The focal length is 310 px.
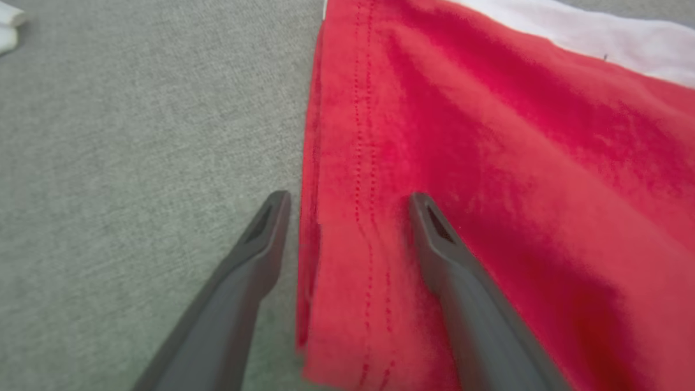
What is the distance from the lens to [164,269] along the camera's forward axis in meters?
0.094

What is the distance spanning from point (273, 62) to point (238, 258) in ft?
0.267

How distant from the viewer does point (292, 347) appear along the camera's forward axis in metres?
0.090

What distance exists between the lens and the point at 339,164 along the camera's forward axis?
4.14 inches

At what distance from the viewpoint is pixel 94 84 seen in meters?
0.114

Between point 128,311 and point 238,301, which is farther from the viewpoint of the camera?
point 128,311

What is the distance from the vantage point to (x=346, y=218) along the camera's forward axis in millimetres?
99

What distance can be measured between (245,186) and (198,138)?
25mm

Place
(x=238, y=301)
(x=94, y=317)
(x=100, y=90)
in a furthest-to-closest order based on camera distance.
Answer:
(x=100, y=90) → (x=94, y=317) → (x=238, y=301)

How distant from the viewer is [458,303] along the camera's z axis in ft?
0.225

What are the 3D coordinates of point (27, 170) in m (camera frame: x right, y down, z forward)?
(-0.108, -0.008, 0.102)

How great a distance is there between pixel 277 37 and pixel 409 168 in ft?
0.255

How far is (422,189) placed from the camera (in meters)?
0.105

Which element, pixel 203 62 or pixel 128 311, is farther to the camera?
pixel 203 62

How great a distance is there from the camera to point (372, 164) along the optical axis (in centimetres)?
10.6

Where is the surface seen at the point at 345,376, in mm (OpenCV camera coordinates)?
(-1, 48, 83)

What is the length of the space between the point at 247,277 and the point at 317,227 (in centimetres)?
3.1

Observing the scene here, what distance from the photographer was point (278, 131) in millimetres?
110

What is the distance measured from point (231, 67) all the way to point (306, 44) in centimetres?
3.1

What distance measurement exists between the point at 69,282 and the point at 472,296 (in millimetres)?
112

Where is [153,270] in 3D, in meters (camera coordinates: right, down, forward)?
(-0.058, 0.023, 0.094)

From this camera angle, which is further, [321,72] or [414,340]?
[321,72]

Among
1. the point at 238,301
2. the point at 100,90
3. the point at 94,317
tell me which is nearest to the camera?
the point at 238,301
